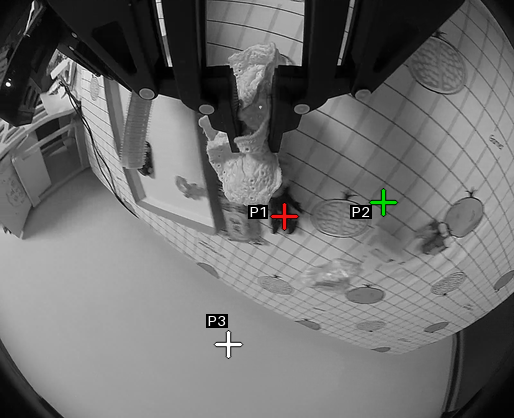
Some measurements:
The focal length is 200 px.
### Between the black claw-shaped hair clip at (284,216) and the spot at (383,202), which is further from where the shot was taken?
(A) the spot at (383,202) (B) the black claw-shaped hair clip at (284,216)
(B) the black claw-shaped hair clip at (284,216)

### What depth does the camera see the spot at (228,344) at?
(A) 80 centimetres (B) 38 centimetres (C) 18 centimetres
(B) 38 centimetres

